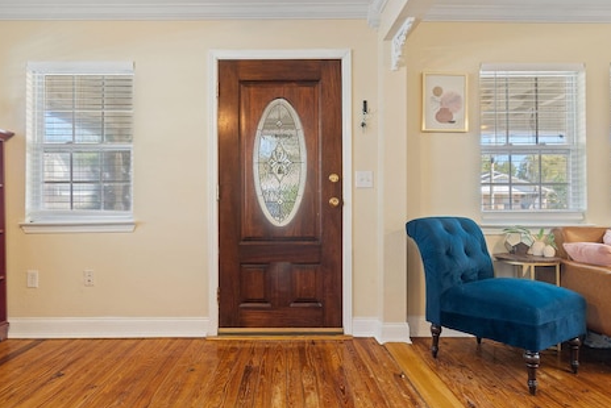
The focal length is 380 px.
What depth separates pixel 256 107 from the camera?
2.88m

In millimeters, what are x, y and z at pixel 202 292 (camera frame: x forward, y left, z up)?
(2829, 788, -673)

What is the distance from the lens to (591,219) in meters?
3.04

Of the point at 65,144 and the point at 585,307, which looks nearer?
the point at 585,307

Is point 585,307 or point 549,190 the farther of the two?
point 549,190

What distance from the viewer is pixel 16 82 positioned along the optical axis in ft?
9.04

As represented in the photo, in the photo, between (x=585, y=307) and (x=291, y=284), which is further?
(x=291, y=284)

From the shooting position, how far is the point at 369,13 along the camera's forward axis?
2875mm

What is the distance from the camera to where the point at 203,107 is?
2.84 m

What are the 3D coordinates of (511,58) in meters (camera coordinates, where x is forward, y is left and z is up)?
(3.01, -1.55, 1.10)

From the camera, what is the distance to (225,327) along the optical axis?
284 centimetres

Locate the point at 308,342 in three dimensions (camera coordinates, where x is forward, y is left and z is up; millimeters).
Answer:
(2711, -16, -992)

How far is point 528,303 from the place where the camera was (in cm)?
210

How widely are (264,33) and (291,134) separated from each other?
0.78 m

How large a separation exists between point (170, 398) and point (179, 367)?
1.23ft

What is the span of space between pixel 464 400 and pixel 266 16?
2.78 m

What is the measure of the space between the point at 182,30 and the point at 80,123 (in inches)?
40.7

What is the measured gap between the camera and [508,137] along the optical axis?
3.03m

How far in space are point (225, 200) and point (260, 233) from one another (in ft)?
1.18

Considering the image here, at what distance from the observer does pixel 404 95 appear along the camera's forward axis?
2.83 m

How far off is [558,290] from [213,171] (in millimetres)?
2335
